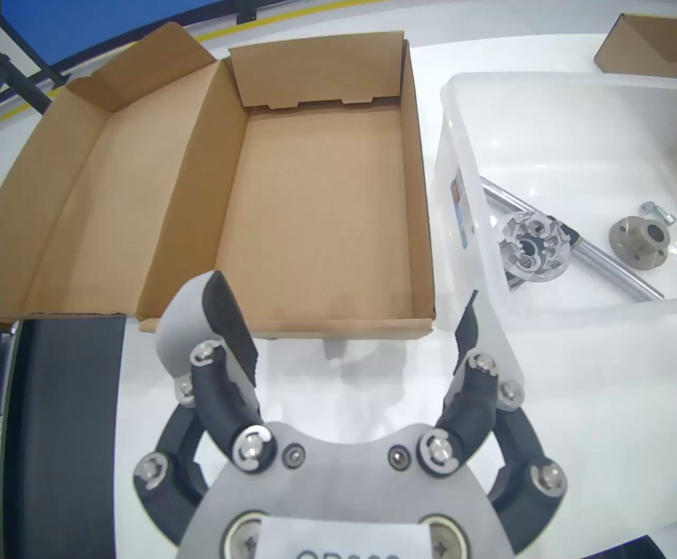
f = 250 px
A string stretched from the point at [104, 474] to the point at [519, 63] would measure 0.64 m.
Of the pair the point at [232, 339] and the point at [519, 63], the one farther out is the point at [519, 63].
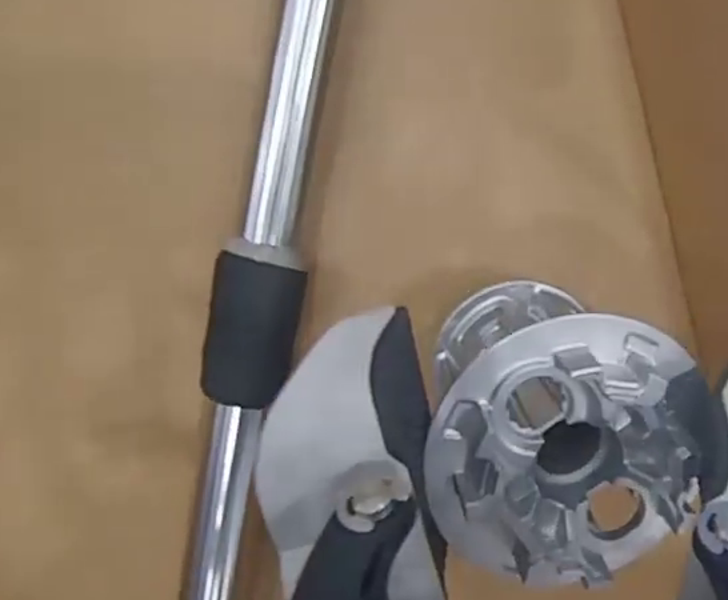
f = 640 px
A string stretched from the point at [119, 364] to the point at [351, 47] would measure 0.09 m.
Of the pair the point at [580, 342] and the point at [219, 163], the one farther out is the point at [219, 163].
